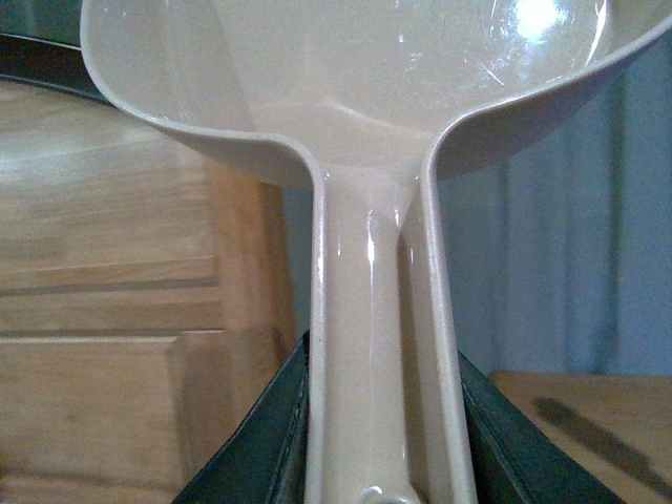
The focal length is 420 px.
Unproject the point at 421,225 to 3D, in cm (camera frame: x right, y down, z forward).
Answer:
(1.8, -0.7, 8.9)

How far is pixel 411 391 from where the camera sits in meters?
0.085

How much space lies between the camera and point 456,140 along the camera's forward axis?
100 millimetres

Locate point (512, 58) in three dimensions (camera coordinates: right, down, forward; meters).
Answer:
(0.075, -0.084, 0.175)

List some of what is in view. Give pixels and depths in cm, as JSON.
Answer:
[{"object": "dustpan", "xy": [356, 85], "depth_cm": 18.8}]

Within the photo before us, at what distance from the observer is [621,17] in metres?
0.159

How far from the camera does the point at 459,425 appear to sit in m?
0.069

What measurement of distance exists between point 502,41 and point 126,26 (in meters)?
0.162

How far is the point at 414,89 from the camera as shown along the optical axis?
0.594ft

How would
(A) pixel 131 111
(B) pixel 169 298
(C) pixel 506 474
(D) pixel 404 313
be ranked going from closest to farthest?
(C) pixel 506 474 < (D) pixel 404 313 < (A) pixel 131 111 < (B) pixel 169 298

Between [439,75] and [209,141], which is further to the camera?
[439,75]

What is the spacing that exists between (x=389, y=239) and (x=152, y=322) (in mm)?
325

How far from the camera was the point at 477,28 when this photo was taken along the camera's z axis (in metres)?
0.180

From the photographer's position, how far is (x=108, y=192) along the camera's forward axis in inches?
14.26

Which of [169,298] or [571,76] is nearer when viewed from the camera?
[571,76]

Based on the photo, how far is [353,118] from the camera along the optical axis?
18.5 cm

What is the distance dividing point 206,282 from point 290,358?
0.924 ft

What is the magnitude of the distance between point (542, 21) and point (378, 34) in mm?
69
